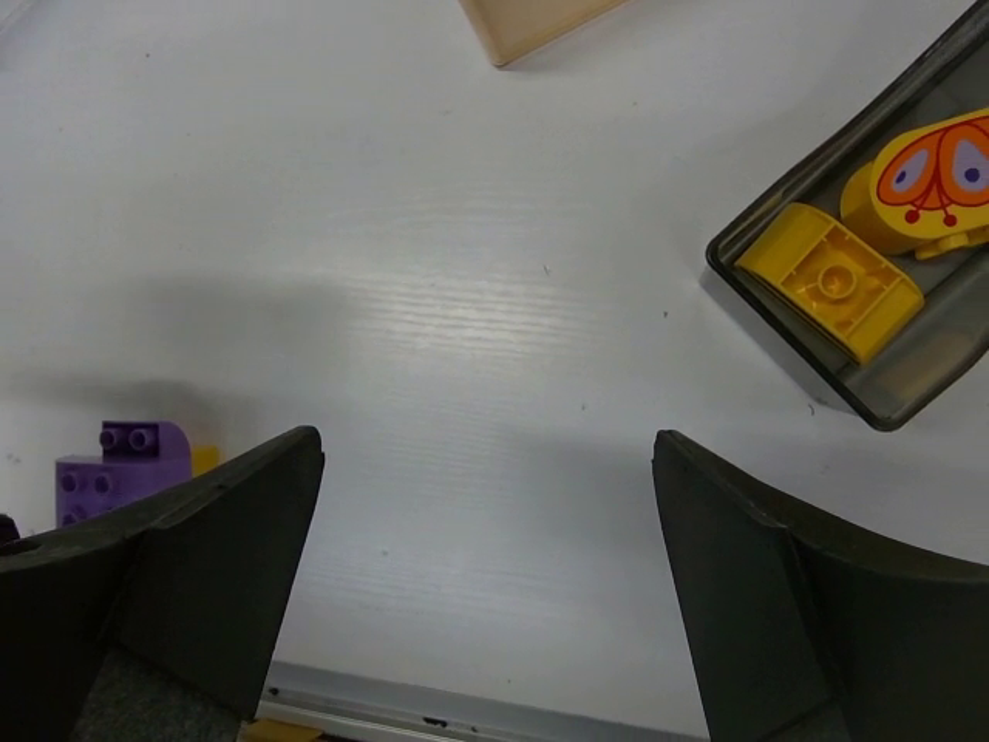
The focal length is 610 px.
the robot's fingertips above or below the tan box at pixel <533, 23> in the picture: Below
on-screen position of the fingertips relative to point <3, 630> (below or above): Above
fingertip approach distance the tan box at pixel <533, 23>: 202 mm
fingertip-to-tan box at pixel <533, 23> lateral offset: Right 16 mm
